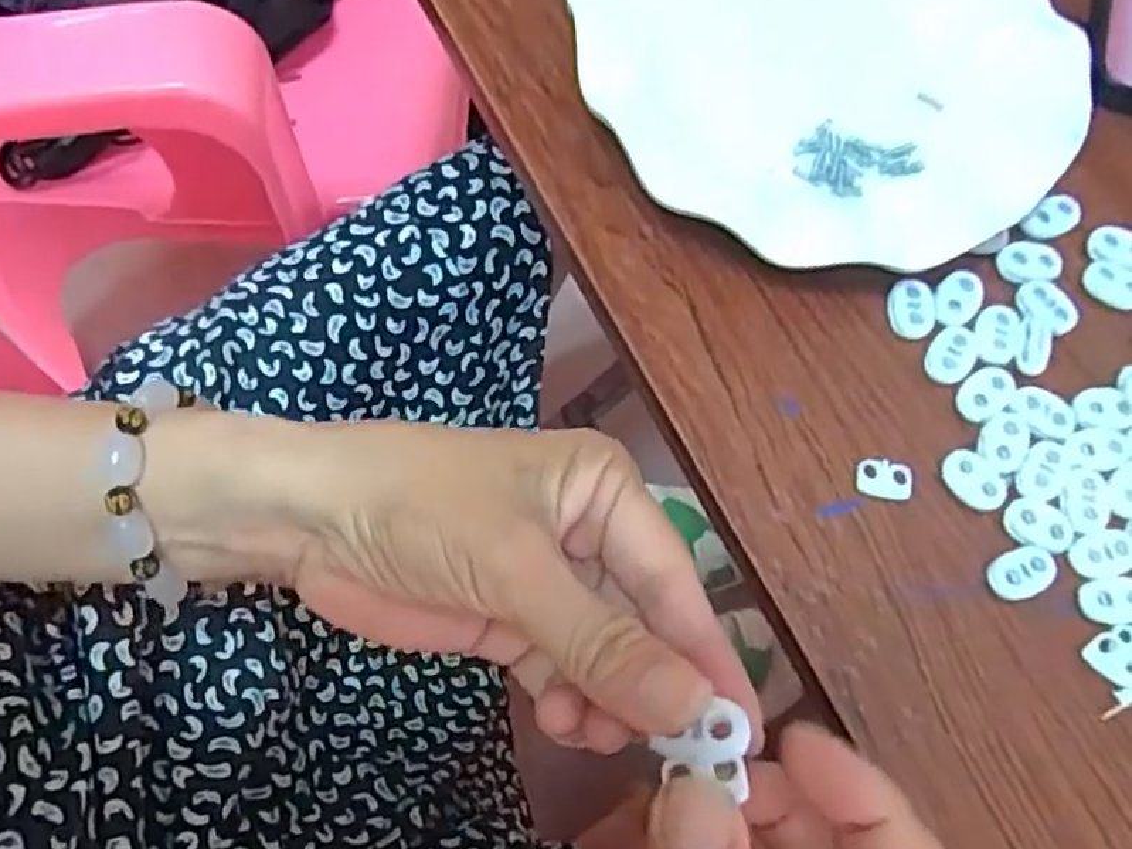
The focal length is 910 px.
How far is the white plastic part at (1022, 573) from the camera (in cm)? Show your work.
Opposite edges: (986, 573), (1058, 573)
Physical size: about 2.4 cm
Apparent size = 1058 - 986 = 72 px
Depth = focal length * physical size / apparent size = 910 * 2.4 / 72 = 30.3 cm
